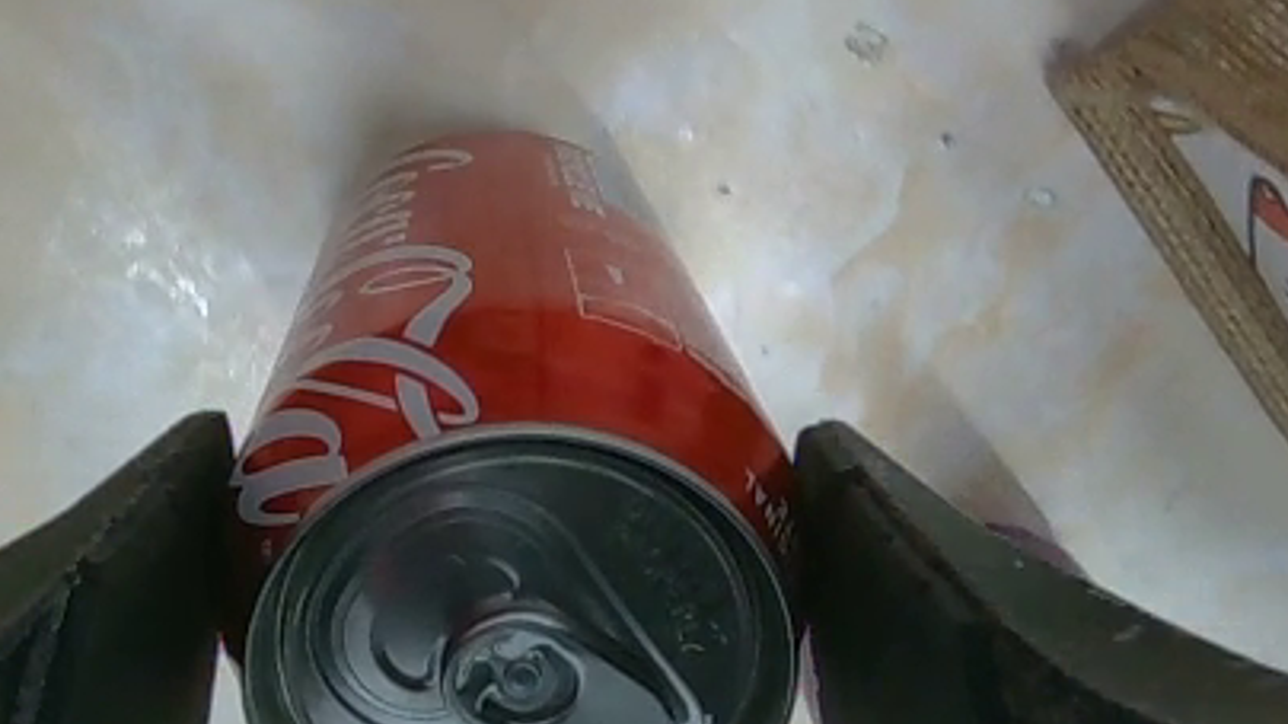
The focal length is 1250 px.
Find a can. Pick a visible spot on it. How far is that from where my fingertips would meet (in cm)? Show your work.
Where the fingertips would meet: at (524, 456), depth: about 14.9 cm
Can: at (511, 636), depth: about 11.6 cm
Forward = object depth - fingertip depth = 11.6 - 14.9 = -3.3 cm
Right of the fingertips: about -0.1 cm
Down from the fingertips: about 1.3 cm
Total distance = sqrt(forward^2 + right^2 + down^2) = sqrt((-3.3)^2 + (-0.1)^2 + 1.3^2) = 3.5 cm
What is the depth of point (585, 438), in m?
0.112
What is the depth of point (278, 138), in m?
0.222
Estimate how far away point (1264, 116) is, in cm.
19.5
